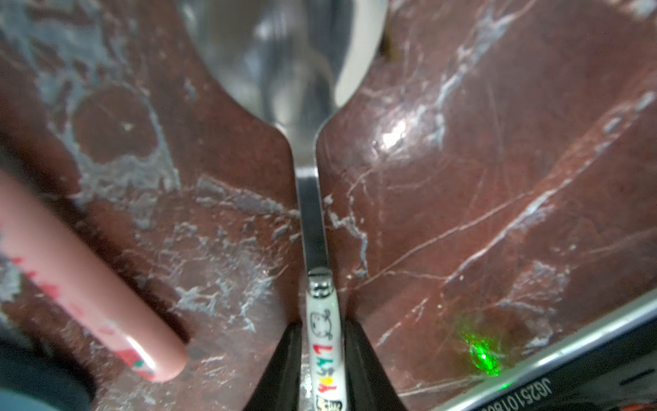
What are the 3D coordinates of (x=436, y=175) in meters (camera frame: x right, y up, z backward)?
(0.033, 0.007, -0.068)

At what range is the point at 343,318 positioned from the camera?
0.310 ft

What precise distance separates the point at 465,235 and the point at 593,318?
3.57 inches

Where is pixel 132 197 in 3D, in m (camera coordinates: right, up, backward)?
(-0.053, 0.001, -0.065)

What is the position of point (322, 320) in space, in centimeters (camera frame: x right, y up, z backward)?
(0.0, -3.8, -8.0)

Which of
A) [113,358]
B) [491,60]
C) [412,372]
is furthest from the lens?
[412,372]

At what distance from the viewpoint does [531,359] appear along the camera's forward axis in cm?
12.0

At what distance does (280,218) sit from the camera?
0.071m

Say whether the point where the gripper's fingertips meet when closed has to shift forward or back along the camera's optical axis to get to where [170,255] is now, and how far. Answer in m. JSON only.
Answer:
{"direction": "back", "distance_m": 0.021}

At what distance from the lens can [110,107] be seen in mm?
54

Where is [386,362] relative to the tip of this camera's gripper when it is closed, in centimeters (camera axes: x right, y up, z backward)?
(3.0, -2.2, -1.7)

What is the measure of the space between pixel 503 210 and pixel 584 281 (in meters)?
0.060

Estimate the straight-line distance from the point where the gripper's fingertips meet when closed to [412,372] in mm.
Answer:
59

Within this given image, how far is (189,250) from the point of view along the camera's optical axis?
0.243 ft

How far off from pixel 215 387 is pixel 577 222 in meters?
0.163

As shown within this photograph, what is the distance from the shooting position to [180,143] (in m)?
0.059

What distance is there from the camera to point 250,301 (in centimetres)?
8.6

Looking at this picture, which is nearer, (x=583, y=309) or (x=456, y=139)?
(x=456, y=139)

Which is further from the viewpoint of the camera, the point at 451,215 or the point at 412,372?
the point at 412,372

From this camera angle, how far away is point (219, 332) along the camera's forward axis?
0.093 meters

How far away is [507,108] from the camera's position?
0.061 m

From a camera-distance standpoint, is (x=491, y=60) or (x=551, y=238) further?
(x=551, y=238)

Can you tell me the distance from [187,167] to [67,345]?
0.093m

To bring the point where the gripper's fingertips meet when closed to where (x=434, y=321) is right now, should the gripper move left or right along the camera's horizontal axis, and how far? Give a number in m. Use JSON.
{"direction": "right", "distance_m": 0.048}

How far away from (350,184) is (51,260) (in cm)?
8.1

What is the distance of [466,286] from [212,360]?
0.111m

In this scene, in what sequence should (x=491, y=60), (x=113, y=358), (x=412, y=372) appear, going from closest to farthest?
1. (x=491, y=60)
2. (x=113, y=358)
3. (x=412, y=372)
